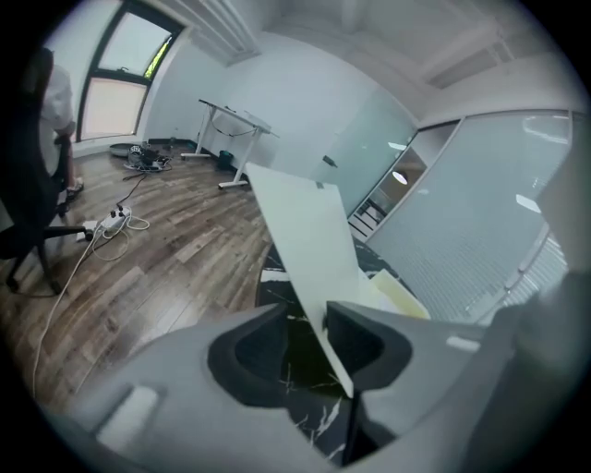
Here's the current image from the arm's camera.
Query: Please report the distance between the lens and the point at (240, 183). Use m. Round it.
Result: 1.88
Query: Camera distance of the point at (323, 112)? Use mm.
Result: 1537
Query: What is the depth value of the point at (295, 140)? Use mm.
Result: 1779
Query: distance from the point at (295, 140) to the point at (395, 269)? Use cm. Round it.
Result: 198
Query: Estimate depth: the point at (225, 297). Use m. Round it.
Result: 0.78
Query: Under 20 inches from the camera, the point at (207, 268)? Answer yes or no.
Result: No
